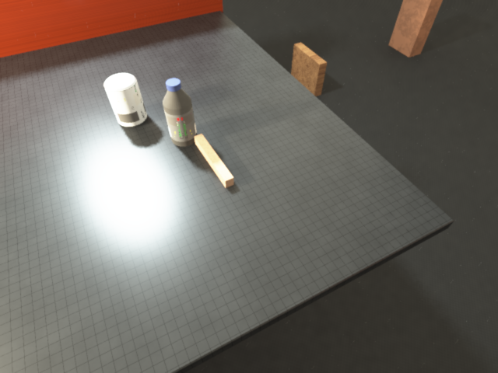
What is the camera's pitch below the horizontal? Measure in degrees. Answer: Roughly 50 degrees.
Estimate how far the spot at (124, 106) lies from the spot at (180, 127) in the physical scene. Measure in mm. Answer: Roughly 156 mm.
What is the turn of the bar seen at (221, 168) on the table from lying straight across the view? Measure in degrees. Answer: Roughly 60 degrees.
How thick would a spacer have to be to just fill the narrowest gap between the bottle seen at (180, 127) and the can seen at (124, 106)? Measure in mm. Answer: Roughly 93 mm.
